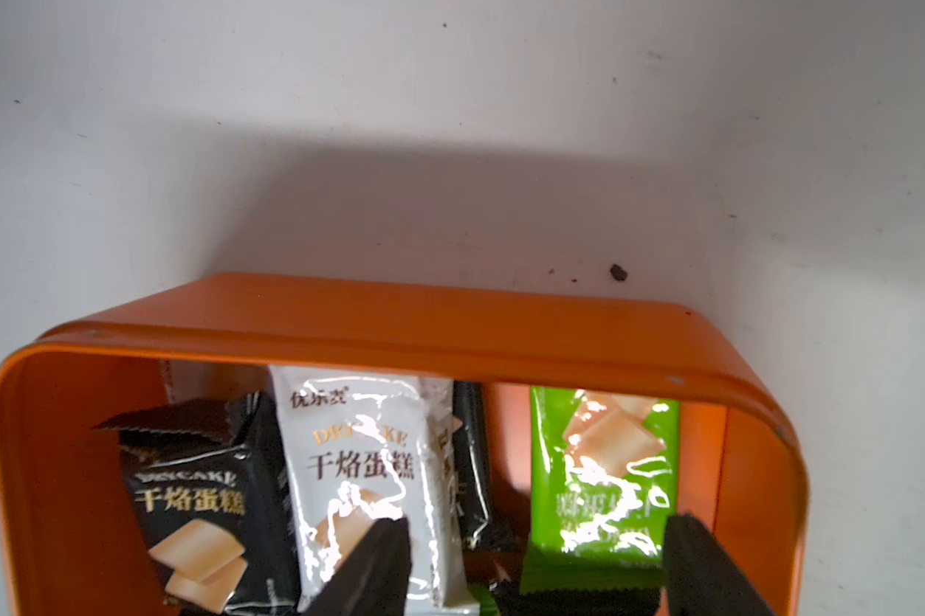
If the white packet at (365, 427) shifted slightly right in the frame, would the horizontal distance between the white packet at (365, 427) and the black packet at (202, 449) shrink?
No
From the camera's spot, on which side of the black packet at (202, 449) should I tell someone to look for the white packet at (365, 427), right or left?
Right
